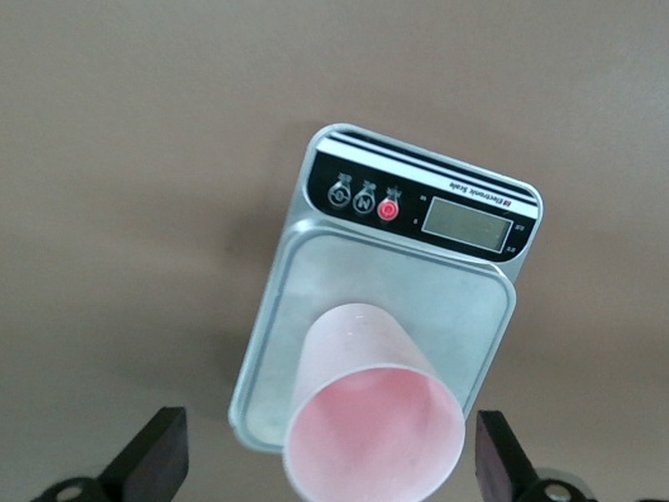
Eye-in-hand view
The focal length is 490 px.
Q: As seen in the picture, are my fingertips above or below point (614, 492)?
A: In the picture, the fingertips are above point (614, 492).
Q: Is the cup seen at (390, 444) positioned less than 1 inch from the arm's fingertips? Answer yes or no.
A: no
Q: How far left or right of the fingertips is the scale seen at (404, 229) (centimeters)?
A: Approximately 3.3 centimeters to the right.
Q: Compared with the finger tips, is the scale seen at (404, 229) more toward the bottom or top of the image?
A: The scale seen at (404, 229) is nearer the top of the image than the finger tips.
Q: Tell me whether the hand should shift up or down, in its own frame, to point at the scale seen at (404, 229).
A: Go up.
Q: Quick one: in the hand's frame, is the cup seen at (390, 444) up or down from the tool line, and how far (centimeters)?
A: You'd move 4.3 centimeters down.
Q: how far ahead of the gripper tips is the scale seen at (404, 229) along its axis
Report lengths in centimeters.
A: 13.0 centimeters.
